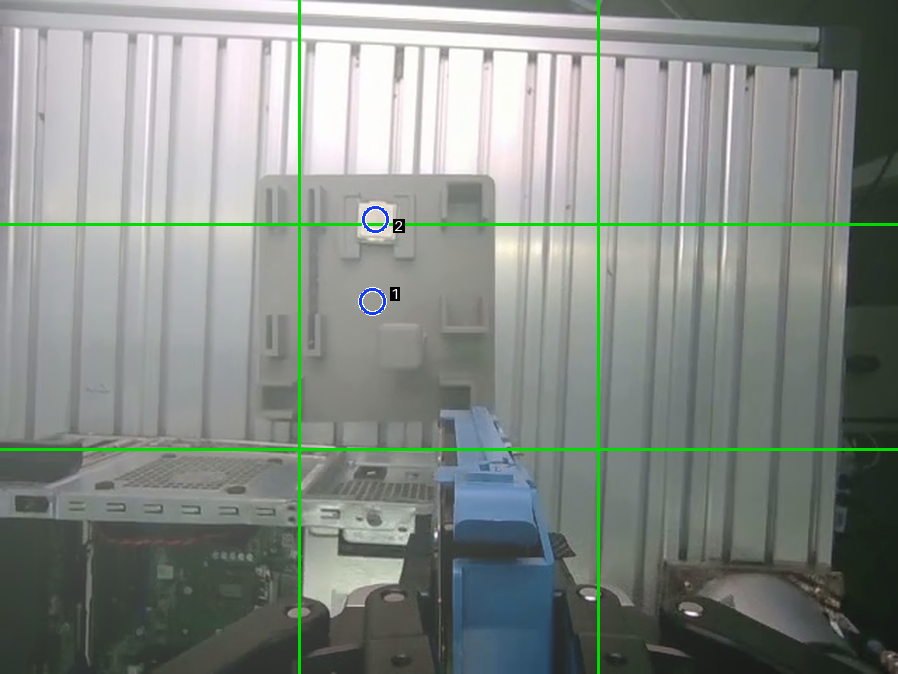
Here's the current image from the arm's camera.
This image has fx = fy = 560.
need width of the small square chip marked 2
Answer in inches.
1.3 inches
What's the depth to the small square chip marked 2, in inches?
18.8 inches
